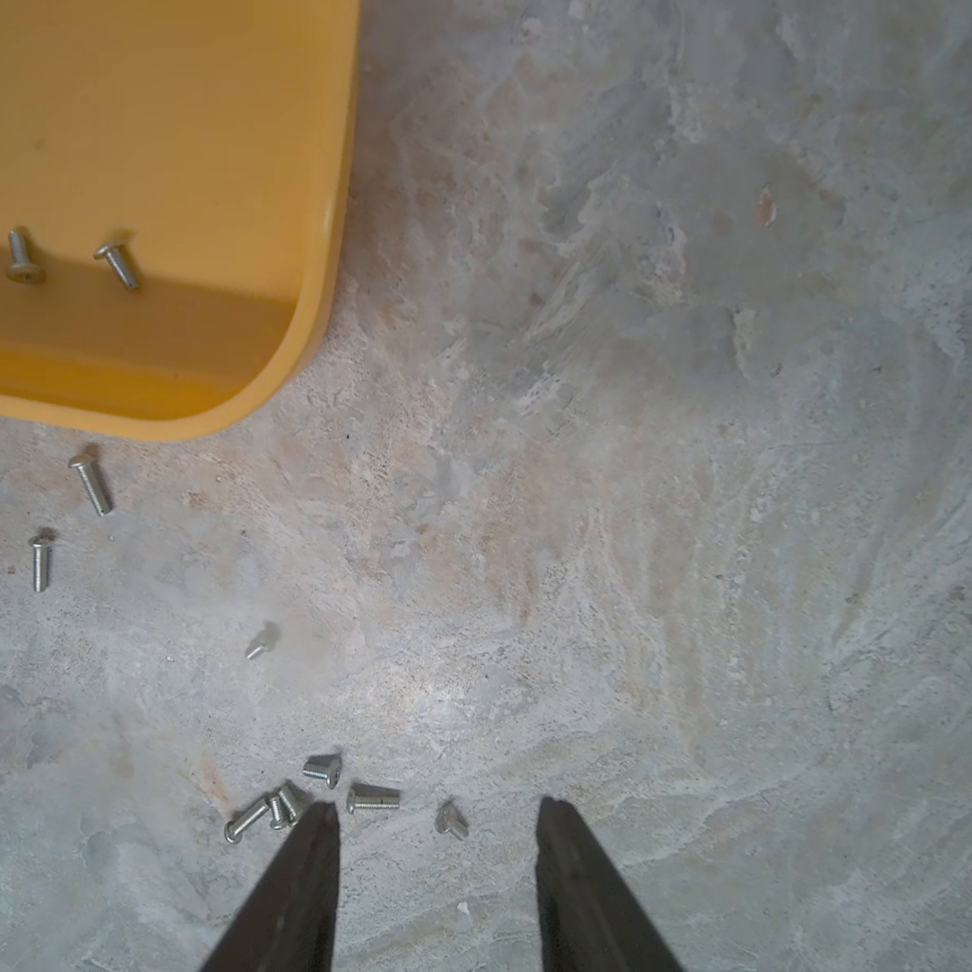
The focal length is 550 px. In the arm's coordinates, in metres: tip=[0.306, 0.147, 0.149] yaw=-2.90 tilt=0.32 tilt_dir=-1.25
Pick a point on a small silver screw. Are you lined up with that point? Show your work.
Small silver screw: pixel (85, 463)
Going straight down, the gripper lands at: (449, 590)
Offset right in the picture ≈ -0.146 m
Offset up in the picture ≈ 0.049 m
Picture right, in the arm's axes = (cos(yaw), sin(yaw)) = (cos(-2.90), sin(-2.90)) = (-0.971, -0.239)
Picture up, in the arm's axes = (-sin(yaw), cos(yaw)) = (0.239, -0.971)
Move = offset right × picture right + offset up × picture up = -0.146 × (-0.971, -0.239) + 0.049 × (0.239, -0.971) = (0.153, -0.013) m
Target = tip + move = (0.306, 0.147) + (0.153, -0.013) = (0.459, 0.134) m
Distance to move = √(0.153² + (-0.013)²) = 0.154 m
Lined up (within 0.02 m)? 0.154 ≥ 0.02, so no
